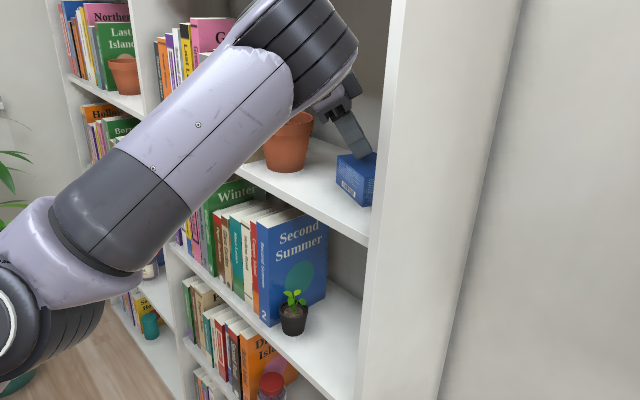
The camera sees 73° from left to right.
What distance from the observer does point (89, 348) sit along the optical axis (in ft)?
6.07

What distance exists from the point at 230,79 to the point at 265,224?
1.712ft

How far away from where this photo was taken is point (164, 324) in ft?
6.19

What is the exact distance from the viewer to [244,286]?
95.7 centimetres

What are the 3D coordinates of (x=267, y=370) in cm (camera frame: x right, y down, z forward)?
(-13.4, 43.7, 111.1)

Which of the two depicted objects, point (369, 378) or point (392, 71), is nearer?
point (392, 71)

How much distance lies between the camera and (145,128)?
0.32m

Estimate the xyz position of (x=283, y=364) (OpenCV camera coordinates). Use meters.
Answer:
(-0.097, 0.435, 1.149)

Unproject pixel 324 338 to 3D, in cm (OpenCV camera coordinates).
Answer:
(0.9, 28.3, 88.6)

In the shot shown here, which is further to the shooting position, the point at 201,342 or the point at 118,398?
the point at 118,398

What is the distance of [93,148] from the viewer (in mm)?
1596

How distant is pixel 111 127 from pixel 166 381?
94.0 centimetres

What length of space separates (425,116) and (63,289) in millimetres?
411

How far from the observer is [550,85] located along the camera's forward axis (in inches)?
23.04

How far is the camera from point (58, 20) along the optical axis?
147.5cm

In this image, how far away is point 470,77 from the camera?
1.838 feet

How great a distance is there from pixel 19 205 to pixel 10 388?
2.253ft

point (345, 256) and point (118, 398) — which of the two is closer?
point (345, 256)

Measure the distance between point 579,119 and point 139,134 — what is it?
1.770ft

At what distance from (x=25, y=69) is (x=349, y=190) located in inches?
59.97

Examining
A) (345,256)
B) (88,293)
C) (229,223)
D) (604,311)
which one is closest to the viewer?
(88,293)

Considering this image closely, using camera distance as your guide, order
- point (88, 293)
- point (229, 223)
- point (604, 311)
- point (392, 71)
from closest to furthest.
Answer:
point (88, 293), point (392, 71), point (604, 311), point (229, 223)

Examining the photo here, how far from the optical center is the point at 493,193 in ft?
2.26
